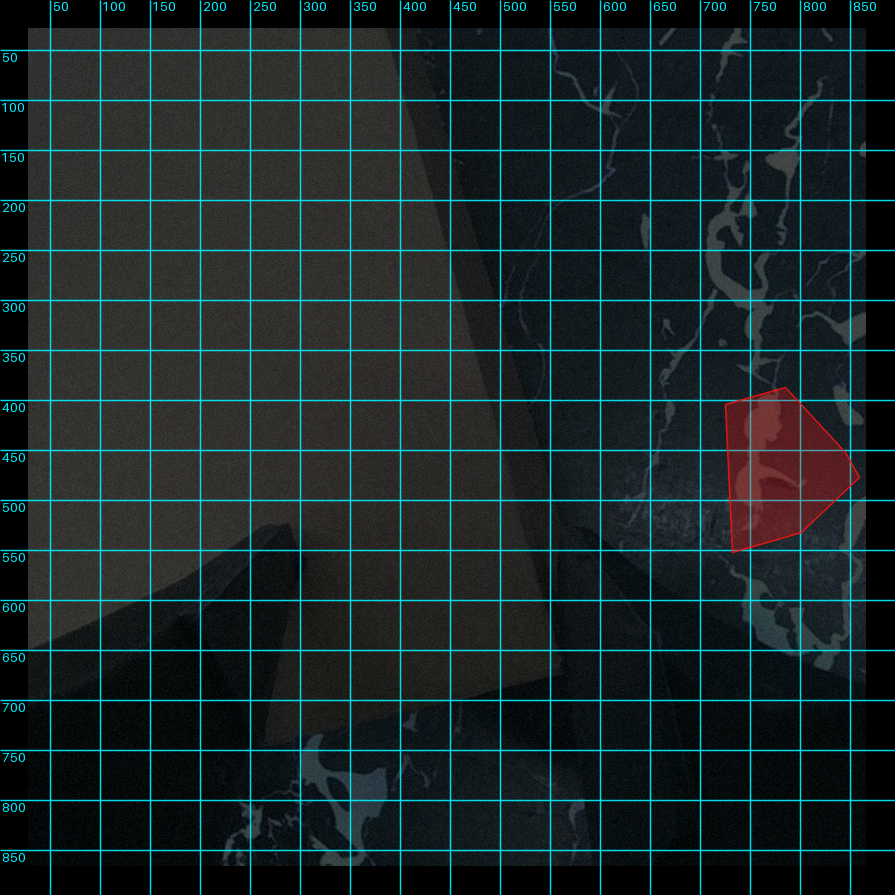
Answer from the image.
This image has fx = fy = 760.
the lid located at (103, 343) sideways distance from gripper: 7.7 cm left
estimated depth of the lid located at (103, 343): 18.1 cm
